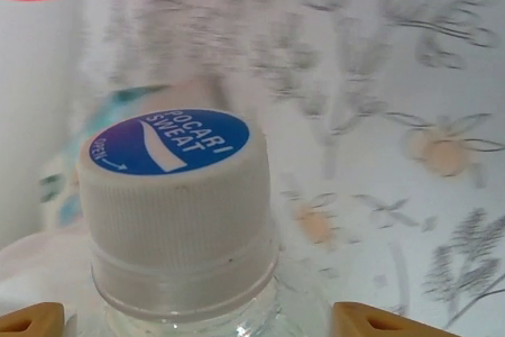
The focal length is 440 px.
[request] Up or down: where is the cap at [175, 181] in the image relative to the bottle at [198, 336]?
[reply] Up.
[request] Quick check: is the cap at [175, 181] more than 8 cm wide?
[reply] No.
